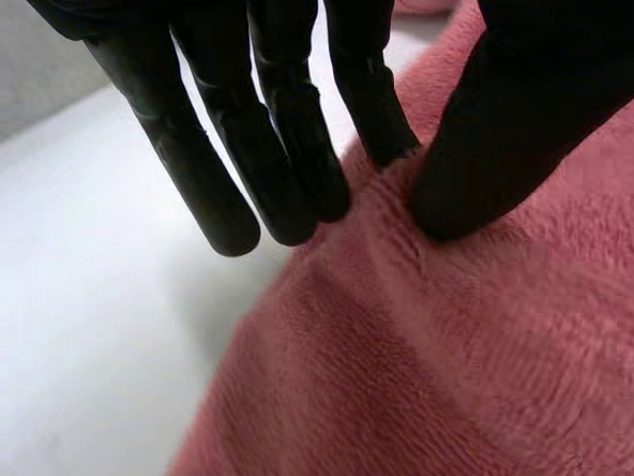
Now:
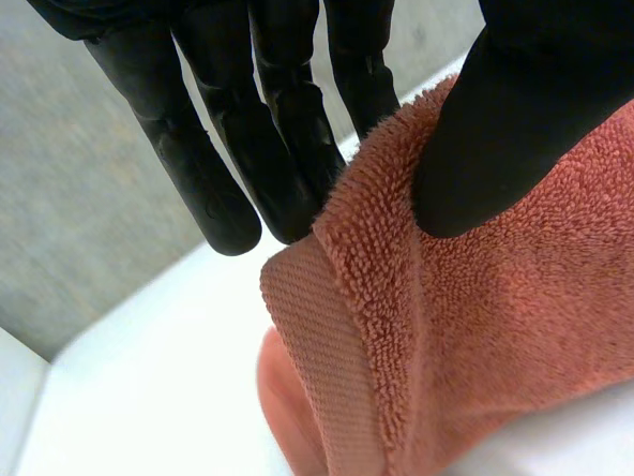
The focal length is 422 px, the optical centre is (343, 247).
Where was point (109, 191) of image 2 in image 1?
out of view
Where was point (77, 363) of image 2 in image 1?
out of view
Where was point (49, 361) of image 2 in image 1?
out of view
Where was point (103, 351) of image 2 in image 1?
out of view
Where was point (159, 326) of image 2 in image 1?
out of view
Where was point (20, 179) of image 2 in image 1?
out of view
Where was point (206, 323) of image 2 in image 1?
out of view
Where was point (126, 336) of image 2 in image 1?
out of view
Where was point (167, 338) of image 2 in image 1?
out of view
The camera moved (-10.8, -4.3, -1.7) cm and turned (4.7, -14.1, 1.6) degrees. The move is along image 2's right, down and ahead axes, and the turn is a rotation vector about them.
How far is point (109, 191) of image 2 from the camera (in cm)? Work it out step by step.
Match in image 1: out of view, so can't triangulate
Estimated depth: about 58.6 cm
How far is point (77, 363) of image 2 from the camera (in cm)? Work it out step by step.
Match in image 1: out of view, so can't triangulate
Estimated depth: about 54.9 cm
